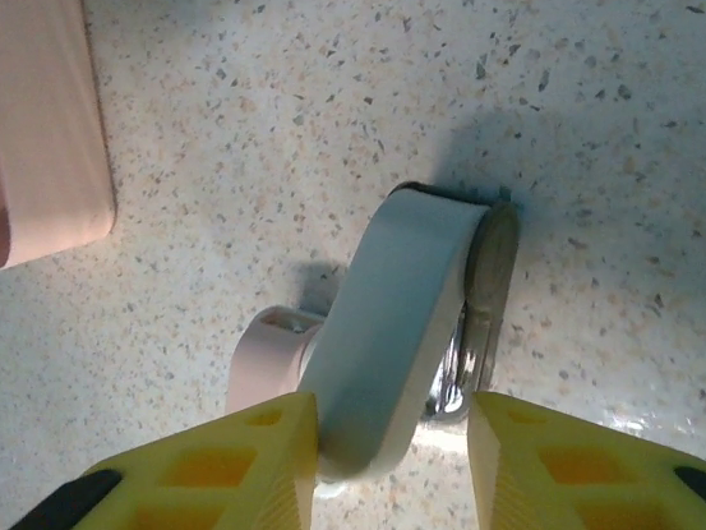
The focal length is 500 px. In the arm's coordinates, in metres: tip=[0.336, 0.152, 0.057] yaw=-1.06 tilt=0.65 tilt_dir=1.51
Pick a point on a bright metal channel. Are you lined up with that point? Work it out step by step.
Bright metal channel: pixel (450, 377)
Spot straight below the gripper: (392, 416)
Offset right in the image ≈ -0.004 m
Offset up in the image ≈ -0.006 m, after correcting for the viewing angle (in raw pixels, the point is above the landing spot)
Image right, in the arm's axes = (cos(yaw), sin(yaw)) = (cos(-1.06), sin(-1.06)) = (0.489, -0.872)
Image up, in the arm's axes = (-sin(yaw), cos(yaw)) = (0.872, 0.489)
Move = offset right × image right + offset up × image up = -0.004 × (0.489, -0.872) + (-0.006) × (0.872, 0.489) = (-0.007, 0.001) m
Goal = tip + move = (0.336, 0.152) + (-0.007, 0.001) = (0.329, 0.153) m
Distance to move = √((-0.007)² + 0.001²) = 0.007 m
Lined up (within 0.02 m)? 0.007 < 0.02, so yes
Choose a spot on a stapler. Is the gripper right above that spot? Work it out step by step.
Stapler: pixel (390, 328)
Spot straight below the gripper: (392, 416)
Offset right in the image ≈ -0.003 m
Offset up in the image ≈ 0.014 m
Image right, in the arm's axes = (cos(yaw), sin(yaw)) = (cos(-1.06), sin(-1.06)) = (0.489, -0.872)
Image up, in the arm's axes = (-sin(yaw), cos(yaw)) = (0.872, 0.489)
Move = offset right × image right + offset up × image up = -0.003 × (0.489, -0.872) + 0.014 × (0.872, 0.489) = (0.011, 0.009) m
Goal = tip + move = (0.336, 0.152) + (0.011, 0.009) = (0.347, 0.161) m
Distance to move = √(0.011² + 0.009²) = 0.014 m
Lined up (within 0.02 m)? 0.014 < 0.02, so yes
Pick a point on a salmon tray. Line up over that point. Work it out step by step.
Salmon tray: pixel (38, 111)
Spot straight below the gripper: (392, 416)
Offset right in the image ≈ -0.174 m
Offset up in the image ≈ 0.069 m
Image right, in the arm's axes = (cos(yaw), sin(yaw)) = (cos(-1.06), sin(-1.06)) = (0.489, -0.872)
Image up, in the arm's axes = (-sin(yaw), cos(yaw)) = (0.872, 0.489)
Move = offset right × image right + offset up × image up = -0.174 × (0.489, -0.872) + 0.069 × (0.872, 0.489) = (-0.025, 0.185) m
Goal = tip + move = (0.336, 0.152) + (-0.025, 0.185) = (0.311, 0.337) m
Distance to move = √((-0.025)² + 0.185²) = 0.187 m
Already lined up (within 0.02 m)? 0.187 ≥ 0.02, so no
